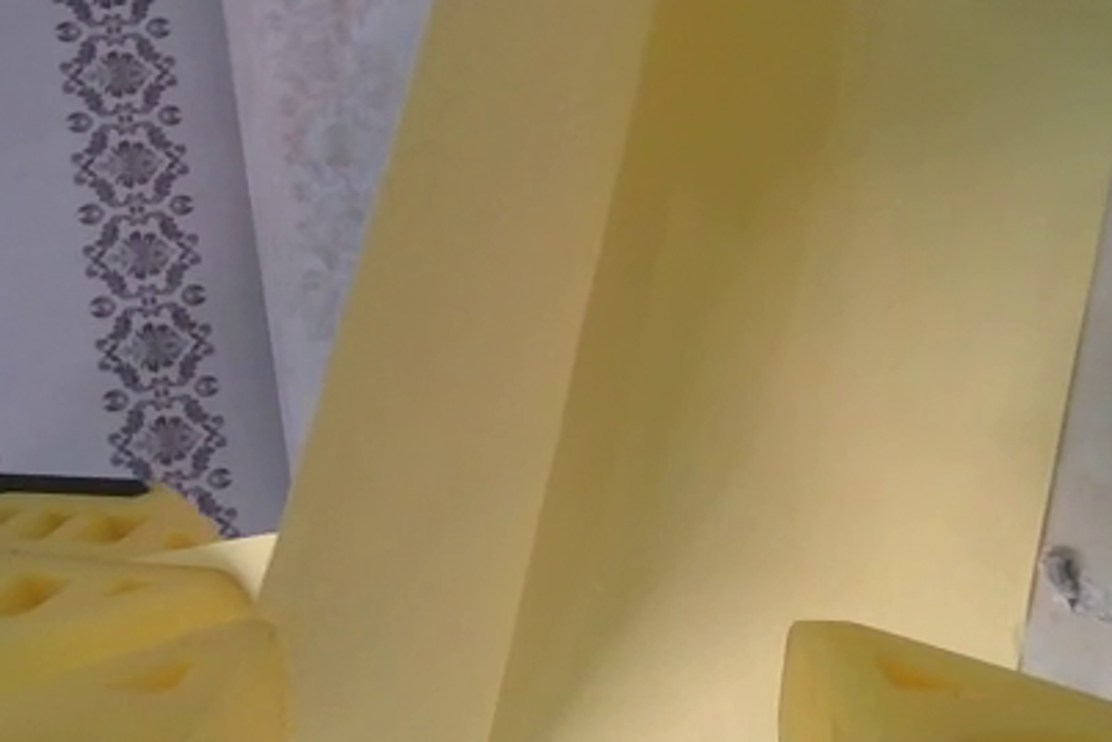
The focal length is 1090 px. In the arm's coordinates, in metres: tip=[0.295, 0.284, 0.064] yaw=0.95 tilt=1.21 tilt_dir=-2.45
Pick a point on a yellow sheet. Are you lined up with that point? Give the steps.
Yellow sheet: at (716, 382)
Going straight down, the gripper lands at: (1020, 561)
Offset right in the image ~ -0.057 m
Offset up in the image ~ 0.002 m
Image right, in the arm's axes = (cos(yaw), sin(yaw)) = (cos(0.95), sin(0.95)) = (0.582, 0.813)
Image up, in the arm's axes = (-sin(yaw), cos(yaw)) = (-0.813, 0.582)
Move = offset right * image right + offset up * image up = -0.057 * (0.582, 0.813) + 0.002 * (-0.813, 0.582) = (-0.035, -0.045) m
Goal = tip + move = (0.295, 0.284) + (-0.035, -0.045) = (0.260, 0.239) m
Length of the move = sqrt((-0.035)**2 + (-0.045)**2) = 0.057 m
Lined up (within 0.02 m)? 0.057 >= 0.02, so no
